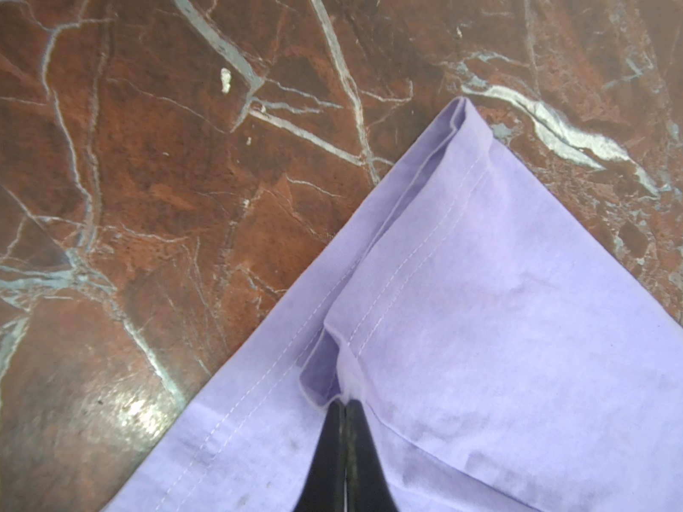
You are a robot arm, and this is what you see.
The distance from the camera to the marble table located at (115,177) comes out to 11 centimeters.
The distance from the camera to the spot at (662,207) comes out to 15 centimeters.
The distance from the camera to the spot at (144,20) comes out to 11 centimeters.
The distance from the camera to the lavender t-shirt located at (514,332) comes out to 13 centimeters.
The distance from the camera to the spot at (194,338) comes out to 11 centimeters.
